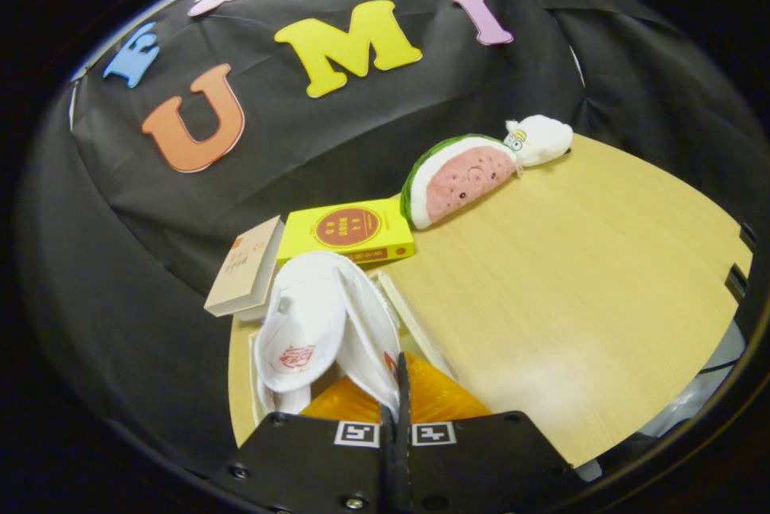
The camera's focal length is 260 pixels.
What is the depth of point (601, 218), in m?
0.380
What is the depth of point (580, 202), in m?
0.434
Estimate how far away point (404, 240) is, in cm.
47.9
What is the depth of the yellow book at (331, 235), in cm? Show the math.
Actual size ≈ 25.8 cm
Edge pixels: (281, 242), (409, 226)
Size in the image = sqrt((409 - 281)^2 + (242 - 226)^2) = 129 px
Depth = focal length * actual size / size in the image = 260 * 25.8 / 129 = 52.0 cm
